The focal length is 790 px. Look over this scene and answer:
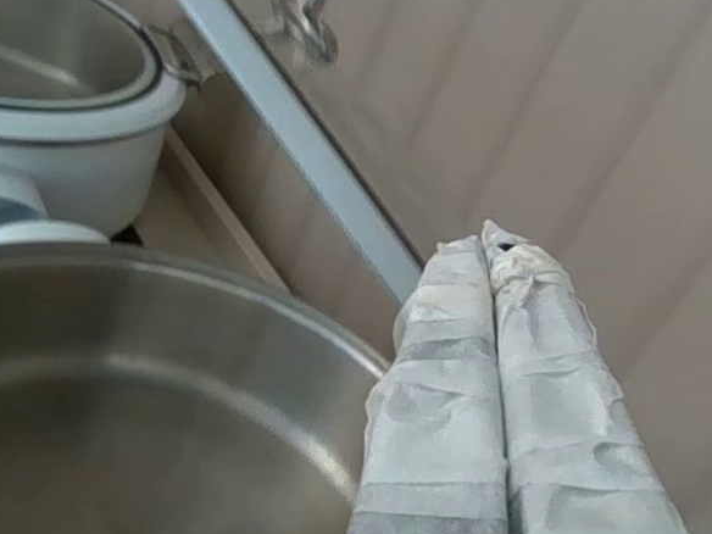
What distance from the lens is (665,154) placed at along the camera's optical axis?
1.319 feet

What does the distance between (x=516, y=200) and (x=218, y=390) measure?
218 millimetres

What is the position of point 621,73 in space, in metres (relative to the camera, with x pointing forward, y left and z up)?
(0.423, -0.145, 0.106)

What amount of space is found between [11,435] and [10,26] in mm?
446

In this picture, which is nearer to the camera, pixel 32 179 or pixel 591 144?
pixel 591 144

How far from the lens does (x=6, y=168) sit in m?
0.52

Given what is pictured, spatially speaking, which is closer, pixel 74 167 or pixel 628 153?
pixel 628 153

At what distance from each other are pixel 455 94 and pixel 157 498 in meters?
0.31

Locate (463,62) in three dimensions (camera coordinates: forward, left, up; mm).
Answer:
(519, -72, 134)

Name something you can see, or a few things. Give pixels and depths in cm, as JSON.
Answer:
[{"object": "pot", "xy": [7, 441], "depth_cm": 43.0}]

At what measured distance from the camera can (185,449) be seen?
0.46 metres

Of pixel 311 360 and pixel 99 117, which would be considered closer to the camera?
pixel 311 360

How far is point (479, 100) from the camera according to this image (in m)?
0.51

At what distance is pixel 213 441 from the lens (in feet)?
1.55

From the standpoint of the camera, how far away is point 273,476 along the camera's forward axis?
0.47m

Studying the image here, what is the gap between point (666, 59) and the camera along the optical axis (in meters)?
0.40

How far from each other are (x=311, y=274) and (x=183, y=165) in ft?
0.60

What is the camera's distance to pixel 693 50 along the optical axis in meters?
0.39
